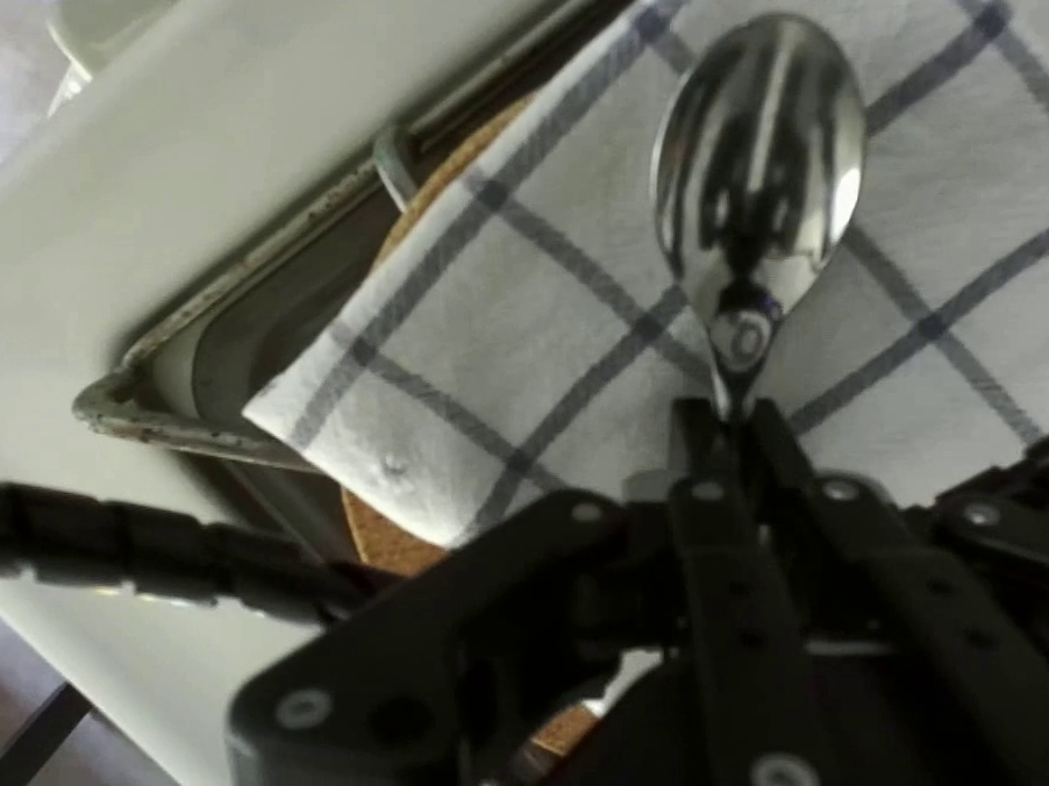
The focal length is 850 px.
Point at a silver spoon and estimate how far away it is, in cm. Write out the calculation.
Location: (765, 147)
Edges: (651, 158), (833, 249)
Size in the image = sqrt((833 - 651)^2 + (249 - 158)^2) = 203 px
Actual size: about 3.4 cm
Distance = focal length * actual size / size in the image = 850 * 3.4 / 203 = 14.2 cm
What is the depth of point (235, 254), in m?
0.225
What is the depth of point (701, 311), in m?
0.148
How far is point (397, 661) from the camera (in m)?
0.091
